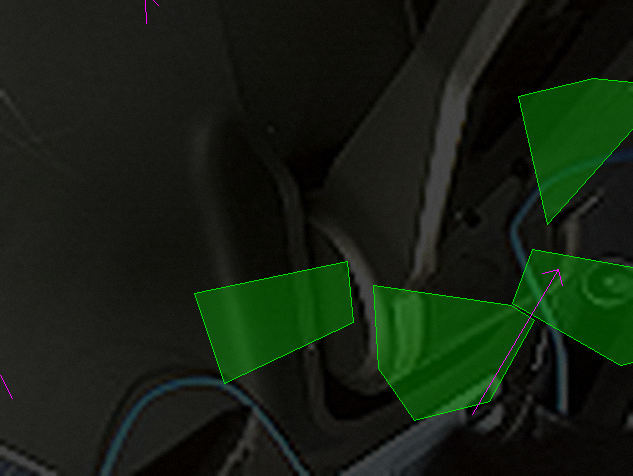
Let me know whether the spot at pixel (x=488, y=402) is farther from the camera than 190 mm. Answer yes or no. Yes
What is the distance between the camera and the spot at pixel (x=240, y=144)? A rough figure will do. ~253 mm
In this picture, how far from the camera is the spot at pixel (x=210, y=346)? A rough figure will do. ~268 mm
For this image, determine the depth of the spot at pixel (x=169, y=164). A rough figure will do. ~249 mm
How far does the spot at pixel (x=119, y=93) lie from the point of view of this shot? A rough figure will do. ~236 mm
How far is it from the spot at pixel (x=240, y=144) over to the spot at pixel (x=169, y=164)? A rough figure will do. ~40 mm
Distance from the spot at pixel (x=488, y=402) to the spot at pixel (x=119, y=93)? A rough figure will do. ~389 mm
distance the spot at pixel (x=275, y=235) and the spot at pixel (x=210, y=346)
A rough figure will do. ~80 mm
